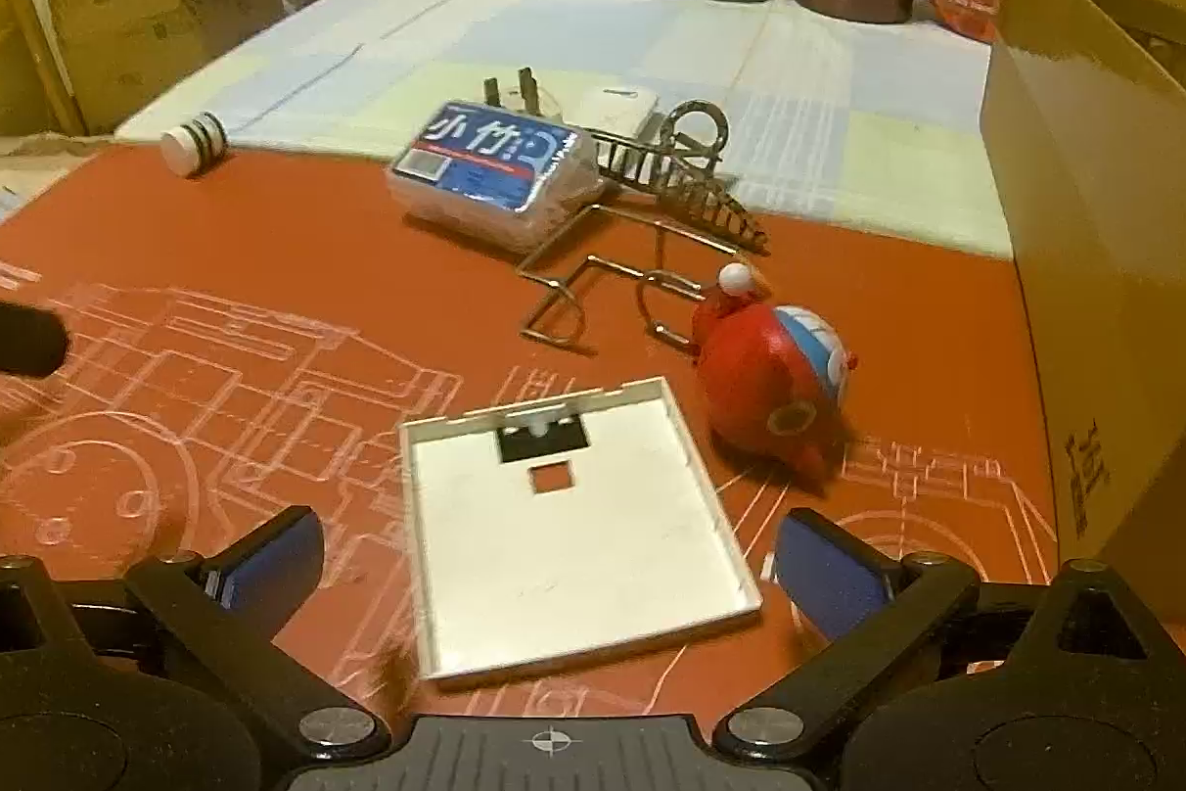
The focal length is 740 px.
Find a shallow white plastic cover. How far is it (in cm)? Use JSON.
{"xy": [619, 557], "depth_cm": 19.5}
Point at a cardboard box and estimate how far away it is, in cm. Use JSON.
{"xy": [141, 18], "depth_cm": 104.1}
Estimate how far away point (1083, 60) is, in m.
0.193
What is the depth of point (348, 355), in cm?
27.0
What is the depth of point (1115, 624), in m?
0.064
